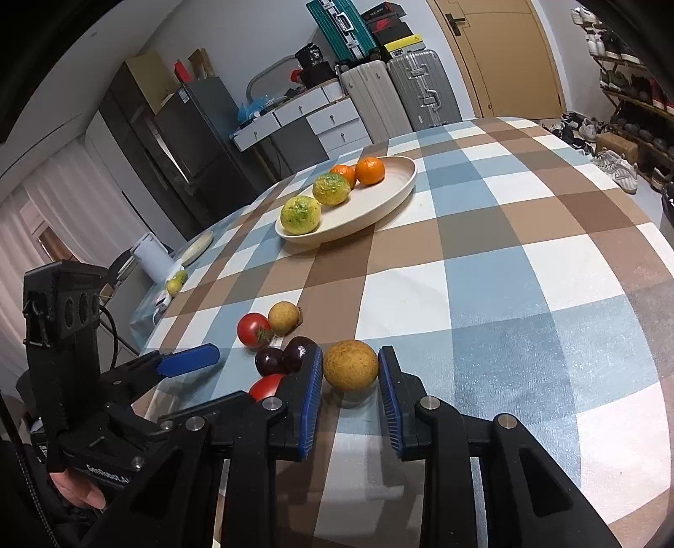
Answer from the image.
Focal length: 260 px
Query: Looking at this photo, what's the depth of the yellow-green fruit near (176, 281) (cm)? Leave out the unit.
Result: 68.7
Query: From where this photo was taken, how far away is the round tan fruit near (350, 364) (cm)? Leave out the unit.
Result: 11.9
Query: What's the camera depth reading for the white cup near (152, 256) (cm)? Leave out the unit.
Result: 90.4
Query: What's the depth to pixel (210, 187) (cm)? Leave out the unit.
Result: 201.3
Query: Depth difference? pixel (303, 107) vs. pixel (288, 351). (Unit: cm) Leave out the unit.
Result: 129.6
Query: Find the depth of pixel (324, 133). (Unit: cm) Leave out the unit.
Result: 160.2
